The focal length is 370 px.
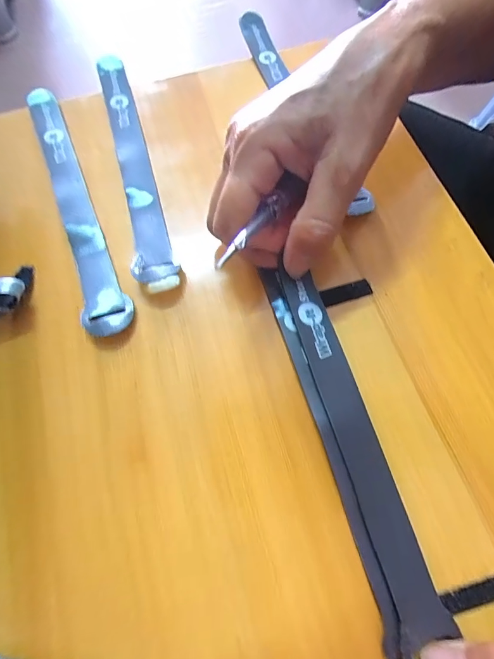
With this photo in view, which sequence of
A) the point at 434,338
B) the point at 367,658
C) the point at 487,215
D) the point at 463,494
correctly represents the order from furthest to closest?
the point at 487,215
the point at 434,338
the point at 463,494
the point at 367,658

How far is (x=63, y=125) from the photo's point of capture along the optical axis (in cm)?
26.0

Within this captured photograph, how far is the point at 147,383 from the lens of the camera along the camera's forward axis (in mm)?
192

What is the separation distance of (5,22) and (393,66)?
163.8 centimetres

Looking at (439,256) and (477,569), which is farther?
(439,256)

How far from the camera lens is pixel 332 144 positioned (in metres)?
0.163

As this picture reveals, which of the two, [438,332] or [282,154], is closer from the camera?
[282,154]

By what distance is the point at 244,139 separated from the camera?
0.166m

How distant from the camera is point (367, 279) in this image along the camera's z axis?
20.9 cm

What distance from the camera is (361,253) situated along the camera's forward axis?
8.49 inches

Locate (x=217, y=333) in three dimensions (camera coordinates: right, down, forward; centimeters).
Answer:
(-1.6, 0.2, 20.0)

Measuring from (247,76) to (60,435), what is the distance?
0.912 ft

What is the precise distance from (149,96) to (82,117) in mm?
51

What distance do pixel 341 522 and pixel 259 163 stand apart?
166 millimetres

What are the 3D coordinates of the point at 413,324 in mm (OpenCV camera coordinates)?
(90, -3, 199)

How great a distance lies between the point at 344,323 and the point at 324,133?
92 millimetres

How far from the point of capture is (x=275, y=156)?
0.167 metres

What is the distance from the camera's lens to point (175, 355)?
0.197 meters

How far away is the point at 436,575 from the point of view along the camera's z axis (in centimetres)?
15.8

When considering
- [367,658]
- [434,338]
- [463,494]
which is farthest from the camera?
[434,338]

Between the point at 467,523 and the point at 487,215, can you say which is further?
the point at 487,215

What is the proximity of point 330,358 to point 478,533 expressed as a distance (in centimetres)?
9.9

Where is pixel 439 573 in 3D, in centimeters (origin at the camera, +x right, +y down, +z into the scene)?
(8.3, 10.4, 15.8)
